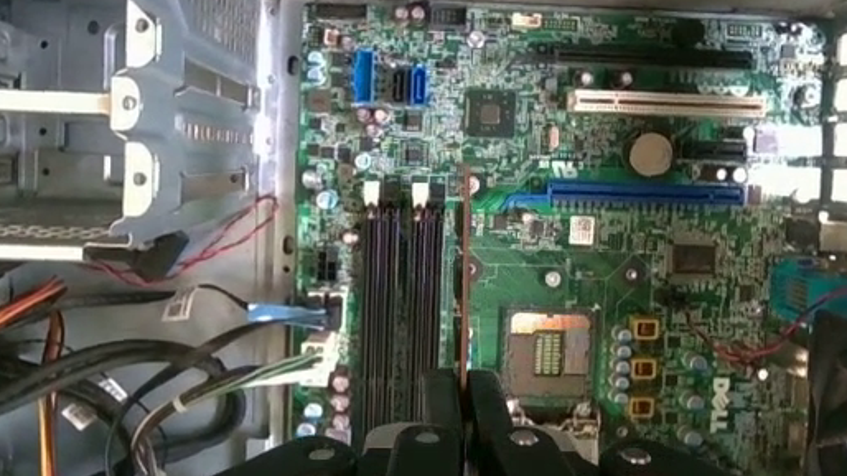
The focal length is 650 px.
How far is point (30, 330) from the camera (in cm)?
30.6
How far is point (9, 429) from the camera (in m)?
0.315
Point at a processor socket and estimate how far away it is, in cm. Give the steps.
Pixel: (546, 350)
Edges: (545, 406), (549, 311)
Size in pixels = √((549 - 545)² + (406 - 311)²) = 95 px
Actual size ≈ 4.6 cm
Distance from the camera = focal length × actual size / size in pixels = 650 × 4.6 / 95 = 31.5 cm
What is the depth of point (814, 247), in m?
0.289
